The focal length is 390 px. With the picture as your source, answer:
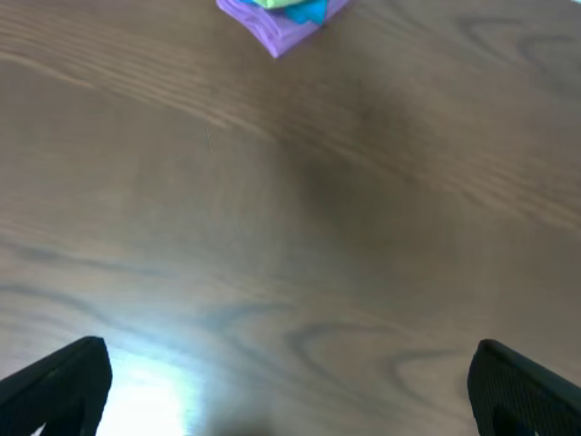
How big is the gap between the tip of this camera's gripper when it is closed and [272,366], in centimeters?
36.4

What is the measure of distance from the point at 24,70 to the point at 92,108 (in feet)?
0.288

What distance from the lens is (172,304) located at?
0.428m

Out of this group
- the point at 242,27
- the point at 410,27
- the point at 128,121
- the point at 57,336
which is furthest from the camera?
the point at 410,27

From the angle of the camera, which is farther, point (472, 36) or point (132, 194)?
point (472, 36)

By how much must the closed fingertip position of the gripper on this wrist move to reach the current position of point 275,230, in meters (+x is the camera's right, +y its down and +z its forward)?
(-0.016, -0.019, 0.363)

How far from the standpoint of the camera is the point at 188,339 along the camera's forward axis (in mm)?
425

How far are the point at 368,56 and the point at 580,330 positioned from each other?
0.445 m

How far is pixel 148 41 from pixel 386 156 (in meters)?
0.324

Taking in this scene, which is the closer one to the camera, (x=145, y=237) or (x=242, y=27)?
(x=145, y=237)

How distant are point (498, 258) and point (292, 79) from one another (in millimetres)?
345

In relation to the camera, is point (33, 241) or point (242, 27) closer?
point (33, 241)

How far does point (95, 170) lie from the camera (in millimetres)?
437

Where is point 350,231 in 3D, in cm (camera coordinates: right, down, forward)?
(7.1, 1.7, 47.3)

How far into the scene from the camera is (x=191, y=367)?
0.421 meters

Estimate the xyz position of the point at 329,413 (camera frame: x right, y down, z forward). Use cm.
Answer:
(4.4, 21.8, 43.6)

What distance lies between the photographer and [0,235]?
1.347 feet

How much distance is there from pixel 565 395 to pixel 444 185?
46.7cm

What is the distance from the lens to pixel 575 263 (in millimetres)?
516

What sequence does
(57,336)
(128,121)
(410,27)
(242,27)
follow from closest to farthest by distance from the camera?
(57,336) → (128,121) → (242,27) → (410,27)

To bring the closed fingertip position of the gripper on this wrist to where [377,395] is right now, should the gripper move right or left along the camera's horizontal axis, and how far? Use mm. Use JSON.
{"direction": "right", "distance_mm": 101}

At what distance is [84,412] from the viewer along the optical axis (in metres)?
0.085

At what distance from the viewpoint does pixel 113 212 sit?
0.433 m

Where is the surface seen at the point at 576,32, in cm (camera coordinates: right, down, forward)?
(41.9, -27.2, 57.6)

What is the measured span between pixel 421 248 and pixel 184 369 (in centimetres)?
30.9

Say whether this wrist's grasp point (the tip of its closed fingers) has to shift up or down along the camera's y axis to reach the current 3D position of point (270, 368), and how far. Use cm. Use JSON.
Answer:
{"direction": "down", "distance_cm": 13.3}

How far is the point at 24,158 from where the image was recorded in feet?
1.401
